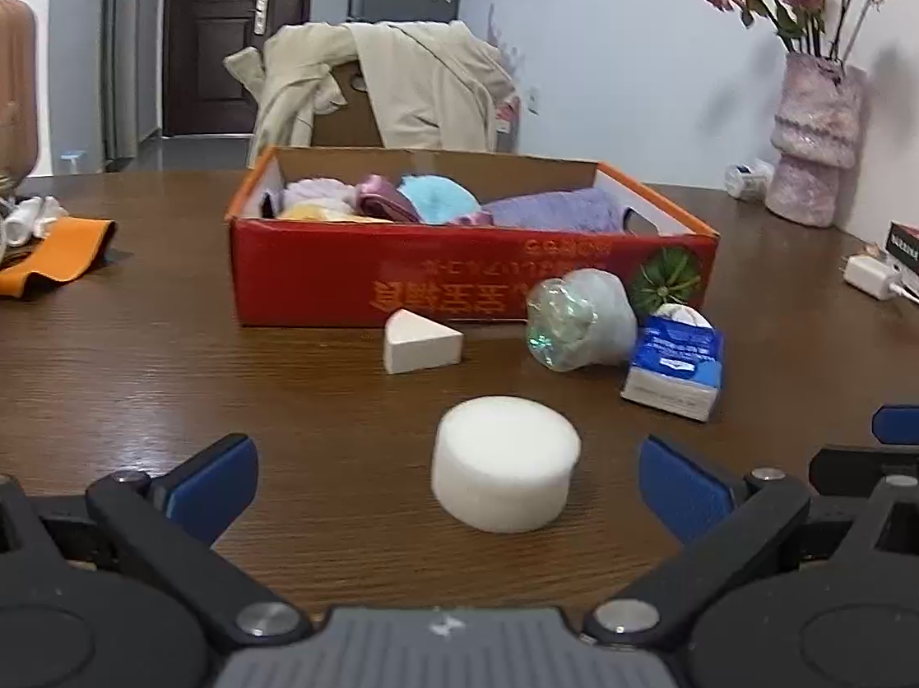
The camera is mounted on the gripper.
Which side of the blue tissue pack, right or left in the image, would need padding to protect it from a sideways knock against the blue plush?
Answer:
Left.
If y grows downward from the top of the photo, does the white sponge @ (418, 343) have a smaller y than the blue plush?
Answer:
No.
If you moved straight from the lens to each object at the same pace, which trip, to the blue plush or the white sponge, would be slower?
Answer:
The blue plush.
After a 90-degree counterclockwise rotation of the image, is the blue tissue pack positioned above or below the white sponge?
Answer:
Above.
